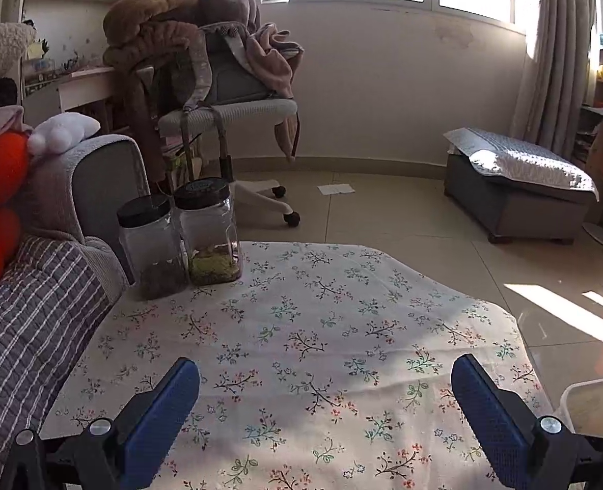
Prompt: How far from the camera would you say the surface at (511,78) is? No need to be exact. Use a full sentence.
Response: The z-distance from the camera to the surface at (511,78) is 137 centimetres.

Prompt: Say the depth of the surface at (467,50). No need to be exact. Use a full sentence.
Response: Relative to the camera, the surface at (467,50) sits at a depth of 136 centimetres.

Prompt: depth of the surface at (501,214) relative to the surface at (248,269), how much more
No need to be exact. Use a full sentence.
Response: Subtracting the depth of the surface at (248,269) from that of the surface at (501,214) gives 48 centimetres.

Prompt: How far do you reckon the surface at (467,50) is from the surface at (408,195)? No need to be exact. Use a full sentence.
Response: Measured point to point, the surface at (467,50) and the surface at (408,195) are 97 centimetres apart.

